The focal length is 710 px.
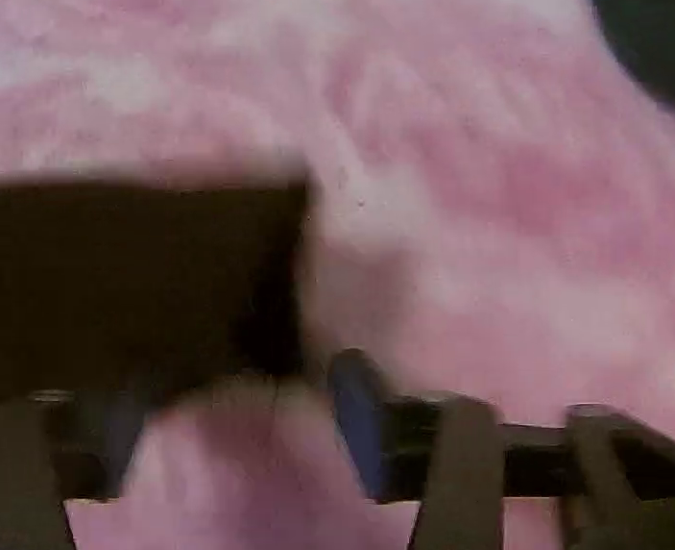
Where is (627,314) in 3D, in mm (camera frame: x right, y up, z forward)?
(85, -13, 197)

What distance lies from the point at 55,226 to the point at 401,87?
124 millimetres

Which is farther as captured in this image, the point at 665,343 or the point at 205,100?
the point at 205,100

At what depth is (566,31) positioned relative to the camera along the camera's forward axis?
0.755 ft

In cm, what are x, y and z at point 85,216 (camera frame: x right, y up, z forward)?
(-8.2, 1.8, 22.3)

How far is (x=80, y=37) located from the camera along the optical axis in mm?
252

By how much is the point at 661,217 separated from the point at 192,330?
147 mm

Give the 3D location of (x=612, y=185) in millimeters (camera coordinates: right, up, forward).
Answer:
(86, 26, 210)

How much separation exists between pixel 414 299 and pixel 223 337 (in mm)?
57

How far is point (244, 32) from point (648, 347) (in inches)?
6.76

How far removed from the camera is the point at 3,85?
0.249 meters

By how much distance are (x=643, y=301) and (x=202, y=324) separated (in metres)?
0.131

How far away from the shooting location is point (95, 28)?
0.252 meters

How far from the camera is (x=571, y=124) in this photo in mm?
218

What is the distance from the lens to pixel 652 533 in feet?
0.220

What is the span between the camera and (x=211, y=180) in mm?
226

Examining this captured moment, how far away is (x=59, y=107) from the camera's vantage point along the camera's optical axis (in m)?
0.243

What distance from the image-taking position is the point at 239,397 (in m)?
0.205

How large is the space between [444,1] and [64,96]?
14.3 centimetres
